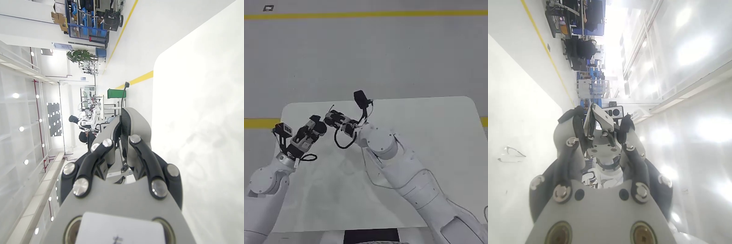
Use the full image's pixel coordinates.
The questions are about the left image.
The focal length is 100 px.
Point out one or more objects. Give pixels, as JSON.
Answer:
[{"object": "zip tie", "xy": [126, 84]}]

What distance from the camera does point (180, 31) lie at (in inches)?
41.24

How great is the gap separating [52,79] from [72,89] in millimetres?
1333

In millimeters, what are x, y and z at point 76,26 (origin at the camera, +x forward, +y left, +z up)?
(3358, 1615, 3405)

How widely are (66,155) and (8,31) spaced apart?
6176 mm

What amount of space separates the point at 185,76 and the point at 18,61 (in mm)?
6331

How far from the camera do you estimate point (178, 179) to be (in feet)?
0.221

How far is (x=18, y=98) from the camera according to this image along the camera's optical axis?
14.548 ft

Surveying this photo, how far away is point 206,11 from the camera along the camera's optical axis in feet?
2.635

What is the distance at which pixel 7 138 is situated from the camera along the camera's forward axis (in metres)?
3.882

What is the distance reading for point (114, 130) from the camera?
0.349 feet

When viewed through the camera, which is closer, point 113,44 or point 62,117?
point 113,44

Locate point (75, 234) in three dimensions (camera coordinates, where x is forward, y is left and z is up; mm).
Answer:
(51, 21, -51)

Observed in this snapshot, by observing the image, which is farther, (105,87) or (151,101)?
(105,87)

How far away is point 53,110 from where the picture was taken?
6203 millimetres

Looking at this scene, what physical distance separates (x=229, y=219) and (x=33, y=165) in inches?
273.48

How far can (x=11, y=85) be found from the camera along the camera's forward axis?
4.081 metres

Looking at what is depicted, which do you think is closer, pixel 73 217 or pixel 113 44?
pixel 73 217
